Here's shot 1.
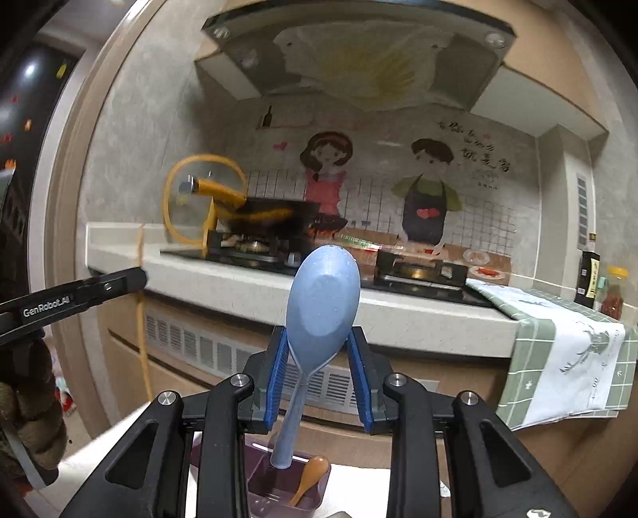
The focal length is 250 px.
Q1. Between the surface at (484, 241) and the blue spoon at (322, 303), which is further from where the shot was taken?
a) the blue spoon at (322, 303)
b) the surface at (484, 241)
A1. b

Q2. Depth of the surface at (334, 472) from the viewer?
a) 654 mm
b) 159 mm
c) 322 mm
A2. c

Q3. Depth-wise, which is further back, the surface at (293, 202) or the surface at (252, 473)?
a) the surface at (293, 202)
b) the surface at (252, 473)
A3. a

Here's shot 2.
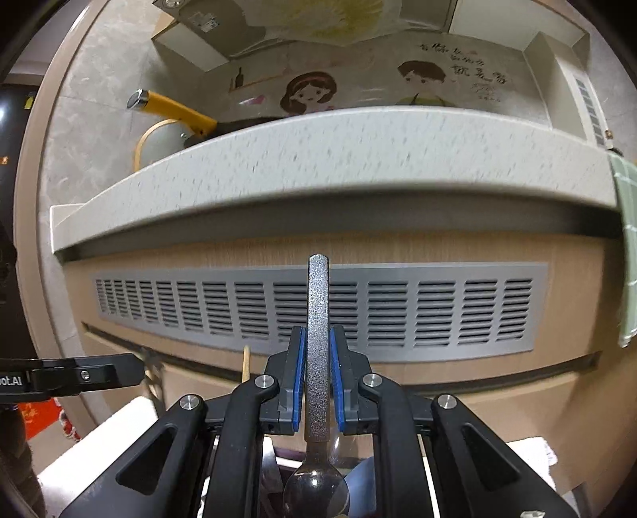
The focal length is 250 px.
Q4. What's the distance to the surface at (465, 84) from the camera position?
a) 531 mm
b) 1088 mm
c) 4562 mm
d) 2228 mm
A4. a

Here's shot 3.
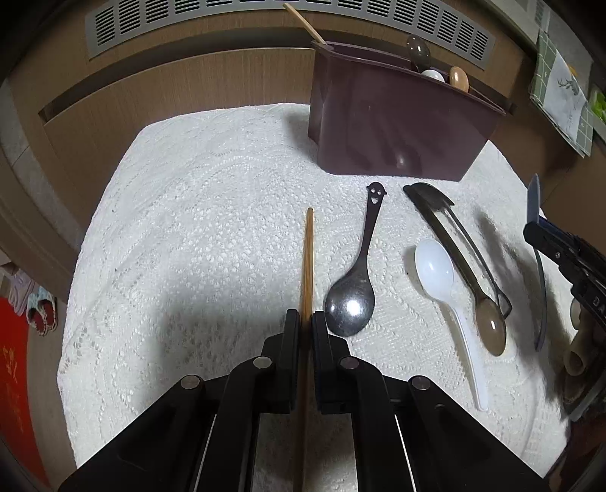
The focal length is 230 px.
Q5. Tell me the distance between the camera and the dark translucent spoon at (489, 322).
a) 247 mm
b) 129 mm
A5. b

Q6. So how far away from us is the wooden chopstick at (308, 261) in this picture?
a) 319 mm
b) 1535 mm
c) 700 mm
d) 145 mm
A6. d

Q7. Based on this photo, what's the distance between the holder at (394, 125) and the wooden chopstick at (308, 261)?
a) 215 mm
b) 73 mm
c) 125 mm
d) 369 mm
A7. c

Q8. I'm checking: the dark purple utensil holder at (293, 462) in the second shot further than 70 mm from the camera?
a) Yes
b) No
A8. a

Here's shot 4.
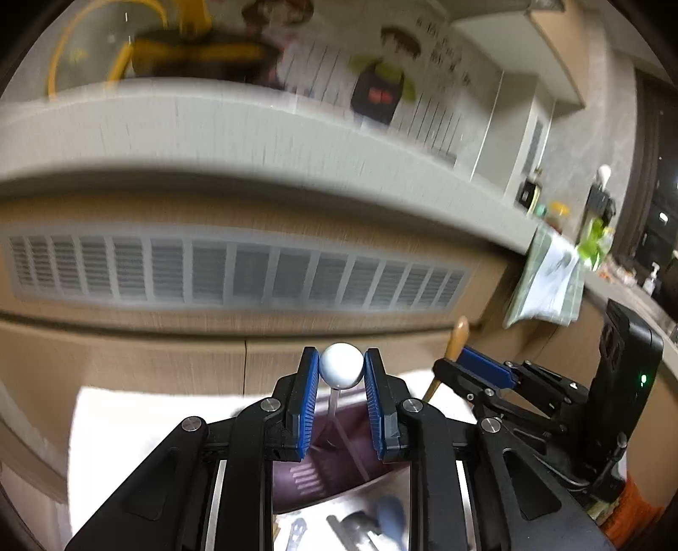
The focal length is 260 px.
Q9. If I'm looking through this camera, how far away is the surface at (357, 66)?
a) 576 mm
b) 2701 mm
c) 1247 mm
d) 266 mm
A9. a

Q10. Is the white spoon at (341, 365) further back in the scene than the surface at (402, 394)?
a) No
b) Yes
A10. b

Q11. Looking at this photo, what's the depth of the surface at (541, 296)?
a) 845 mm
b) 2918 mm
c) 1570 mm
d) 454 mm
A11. d

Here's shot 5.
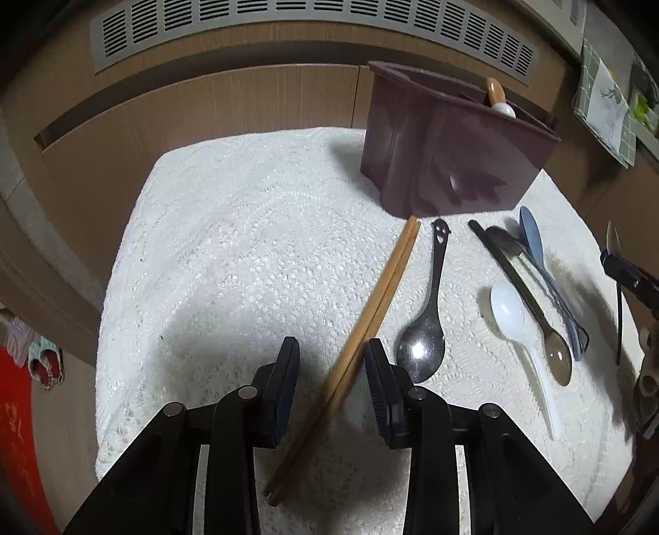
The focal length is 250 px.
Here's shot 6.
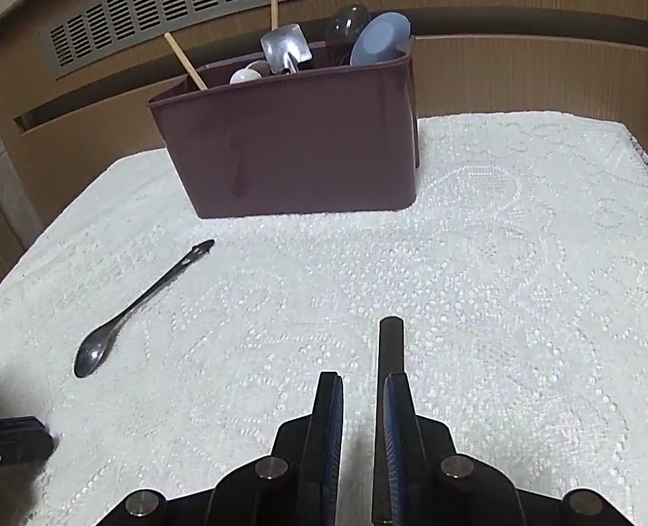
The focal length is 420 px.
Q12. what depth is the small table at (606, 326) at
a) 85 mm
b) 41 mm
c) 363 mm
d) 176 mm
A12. d

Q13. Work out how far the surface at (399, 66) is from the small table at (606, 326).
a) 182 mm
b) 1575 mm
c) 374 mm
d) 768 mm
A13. a

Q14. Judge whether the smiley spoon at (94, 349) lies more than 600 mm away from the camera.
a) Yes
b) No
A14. b

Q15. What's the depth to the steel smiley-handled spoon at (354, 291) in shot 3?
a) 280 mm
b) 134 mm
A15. b

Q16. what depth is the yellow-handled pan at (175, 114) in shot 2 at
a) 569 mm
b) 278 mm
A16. b

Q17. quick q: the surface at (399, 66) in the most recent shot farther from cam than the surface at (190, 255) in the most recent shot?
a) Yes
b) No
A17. b

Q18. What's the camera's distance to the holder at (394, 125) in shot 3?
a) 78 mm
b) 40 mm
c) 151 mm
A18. c

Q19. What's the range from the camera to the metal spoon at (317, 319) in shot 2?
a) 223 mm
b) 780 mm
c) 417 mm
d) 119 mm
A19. d

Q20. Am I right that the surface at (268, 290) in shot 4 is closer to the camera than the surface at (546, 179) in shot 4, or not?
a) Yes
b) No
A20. a

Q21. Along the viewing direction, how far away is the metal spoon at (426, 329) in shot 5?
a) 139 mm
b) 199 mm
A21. a

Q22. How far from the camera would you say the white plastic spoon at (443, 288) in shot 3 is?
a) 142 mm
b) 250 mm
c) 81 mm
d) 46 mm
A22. a

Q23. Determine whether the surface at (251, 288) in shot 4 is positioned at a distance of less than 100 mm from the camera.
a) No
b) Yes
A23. a

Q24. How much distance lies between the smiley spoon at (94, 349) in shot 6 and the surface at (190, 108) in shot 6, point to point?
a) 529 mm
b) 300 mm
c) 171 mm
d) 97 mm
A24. c

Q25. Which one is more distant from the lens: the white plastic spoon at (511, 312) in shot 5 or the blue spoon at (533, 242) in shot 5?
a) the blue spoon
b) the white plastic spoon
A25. a

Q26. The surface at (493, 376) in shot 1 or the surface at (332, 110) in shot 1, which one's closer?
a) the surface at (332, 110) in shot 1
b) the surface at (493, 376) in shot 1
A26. b

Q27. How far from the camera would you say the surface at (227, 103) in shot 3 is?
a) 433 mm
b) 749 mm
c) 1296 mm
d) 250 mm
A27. d

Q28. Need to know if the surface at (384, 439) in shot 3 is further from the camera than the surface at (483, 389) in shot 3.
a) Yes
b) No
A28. b

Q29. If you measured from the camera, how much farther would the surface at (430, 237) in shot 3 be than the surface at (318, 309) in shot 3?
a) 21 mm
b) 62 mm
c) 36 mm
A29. c

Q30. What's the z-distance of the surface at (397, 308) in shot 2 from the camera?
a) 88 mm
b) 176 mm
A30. b

